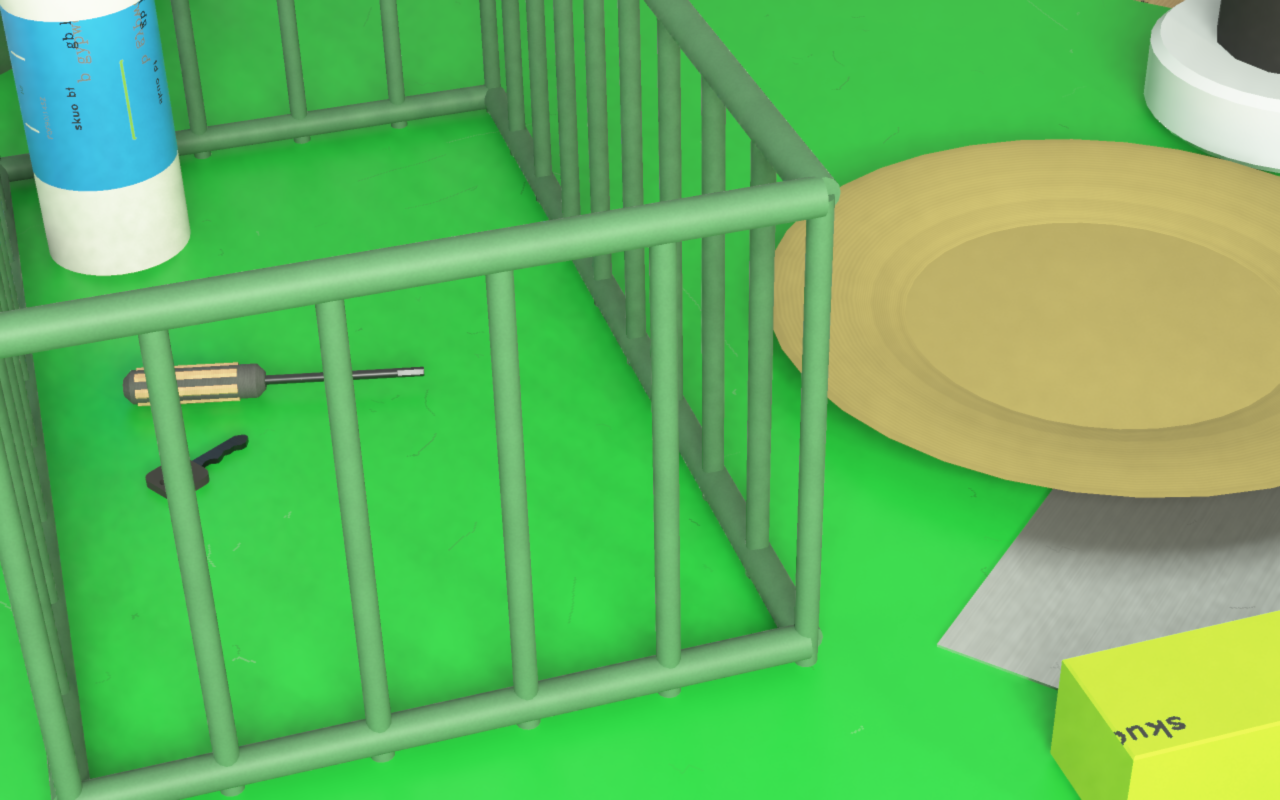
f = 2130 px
> Camera-wise, the plate at (x=1059, y=314) or pixel (x=661, y=622), which is closer?
pixel (x=661, y=622)
> Distance of pixel (x=620, y=301) from the lens? Measure in centimetres. Roughly is fine. Leave out the unit.
84
> Please compare the screwdriver at (x=237, y=381) and pixel (x=65, y=648) and say which is nearer to the camera.
pixel (x=65, y=648)
> Of pixel (x=1234, y=681) and pixel (x=1067, y=25), which is a longer way from the camera?
pixel (x=1067, y=25)
> Guess how far pixel (x=804, y=515) is from the lens. Measure in centimetres. Roughly is fine. Leave out the unit.
65
